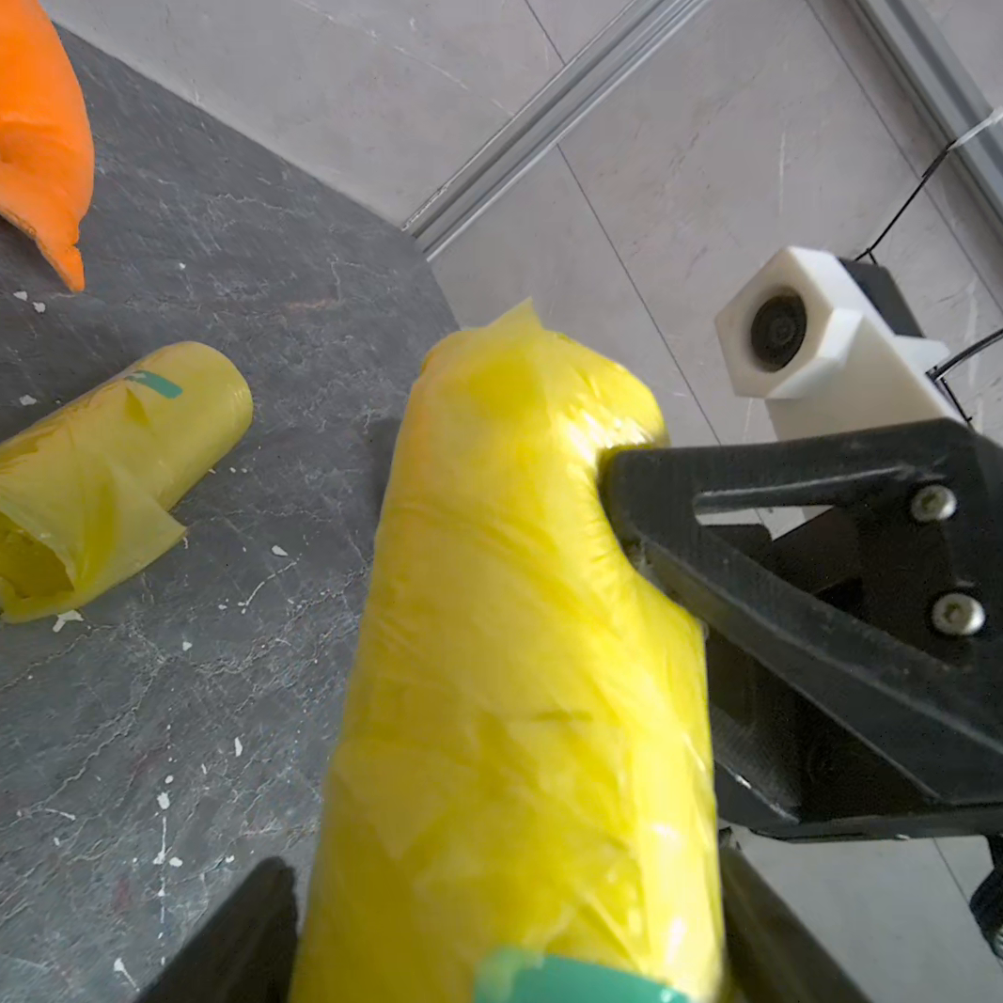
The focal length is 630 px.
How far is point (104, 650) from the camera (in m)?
0.238
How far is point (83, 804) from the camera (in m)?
0.209
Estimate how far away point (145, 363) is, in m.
0.261
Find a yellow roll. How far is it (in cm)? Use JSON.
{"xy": [46, 523], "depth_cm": 19.2}
